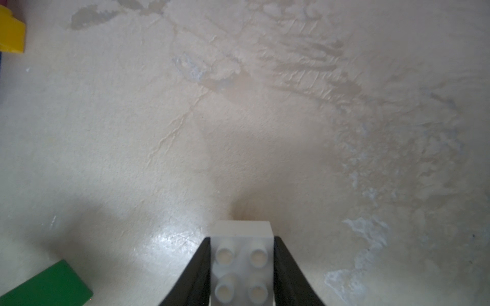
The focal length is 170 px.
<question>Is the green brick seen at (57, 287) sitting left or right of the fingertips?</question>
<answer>left</answer>
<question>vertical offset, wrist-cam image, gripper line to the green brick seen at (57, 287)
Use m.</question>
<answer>0.033 down</answer>
